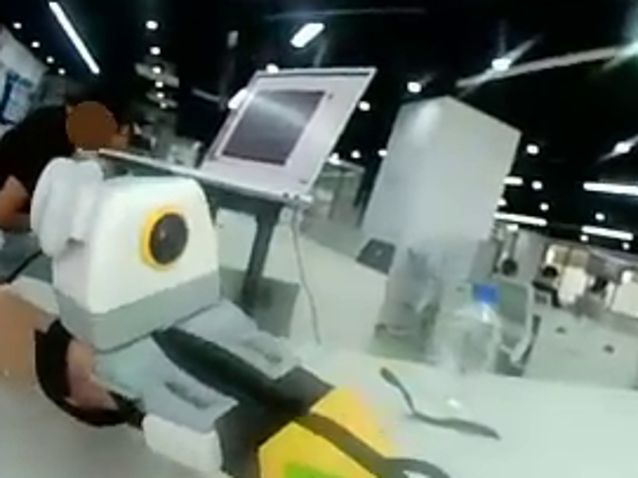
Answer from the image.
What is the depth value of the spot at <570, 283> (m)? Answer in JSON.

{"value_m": 4.65}

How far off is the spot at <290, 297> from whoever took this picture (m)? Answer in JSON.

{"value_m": 2.06}

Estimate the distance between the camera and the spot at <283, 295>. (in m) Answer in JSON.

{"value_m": 2.04}

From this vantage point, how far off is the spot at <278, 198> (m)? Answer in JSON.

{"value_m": 0.75}

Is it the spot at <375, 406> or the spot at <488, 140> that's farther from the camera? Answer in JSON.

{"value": "spot at <488, 140>"}

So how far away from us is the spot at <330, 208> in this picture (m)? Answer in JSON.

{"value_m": 5.40}

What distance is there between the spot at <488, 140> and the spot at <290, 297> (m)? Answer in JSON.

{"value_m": 3.75}

